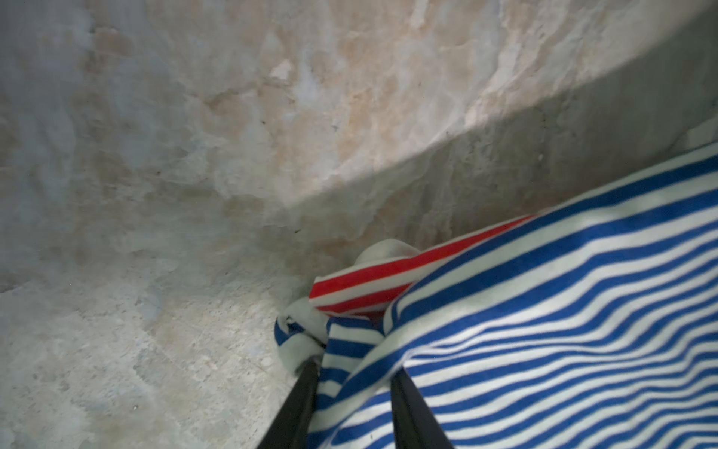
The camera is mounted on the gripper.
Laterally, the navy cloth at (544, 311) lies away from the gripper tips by 6.7cm right.
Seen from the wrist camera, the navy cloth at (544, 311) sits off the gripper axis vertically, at 2.5cm up.
